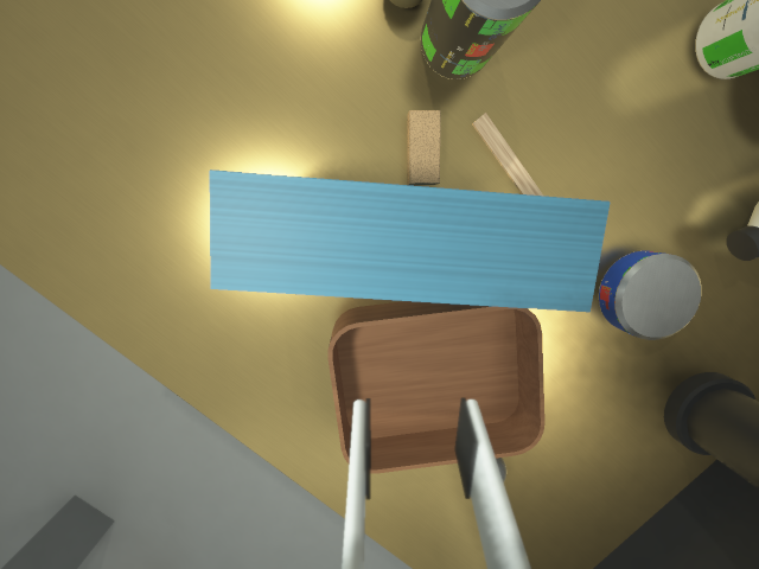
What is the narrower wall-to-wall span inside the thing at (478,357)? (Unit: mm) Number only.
142
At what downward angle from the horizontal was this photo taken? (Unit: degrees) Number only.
79
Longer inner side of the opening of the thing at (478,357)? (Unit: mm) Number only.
185
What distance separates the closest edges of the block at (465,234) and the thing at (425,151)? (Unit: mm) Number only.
11
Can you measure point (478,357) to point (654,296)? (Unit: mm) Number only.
174
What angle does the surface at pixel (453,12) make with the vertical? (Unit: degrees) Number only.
0
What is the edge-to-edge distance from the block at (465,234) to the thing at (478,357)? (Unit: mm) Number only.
24
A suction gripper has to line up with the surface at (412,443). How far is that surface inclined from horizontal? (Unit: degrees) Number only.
90
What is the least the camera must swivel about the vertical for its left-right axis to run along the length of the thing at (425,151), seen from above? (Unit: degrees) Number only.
89
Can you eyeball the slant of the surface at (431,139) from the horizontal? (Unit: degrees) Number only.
0
